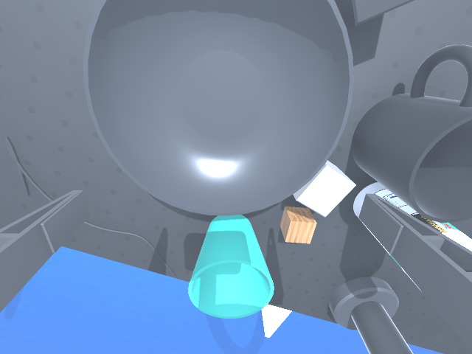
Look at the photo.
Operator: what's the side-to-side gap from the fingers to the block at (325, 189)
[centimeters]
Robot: right by 8.5
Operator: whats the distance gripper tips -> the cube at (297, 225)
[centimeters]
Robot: 16.9
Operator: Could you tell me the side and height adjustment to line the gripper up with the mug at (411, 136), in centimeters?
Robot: right by 12.9 and up by 0.5
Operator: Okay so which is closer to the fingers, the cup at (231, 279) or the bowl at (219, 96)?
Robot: bowl
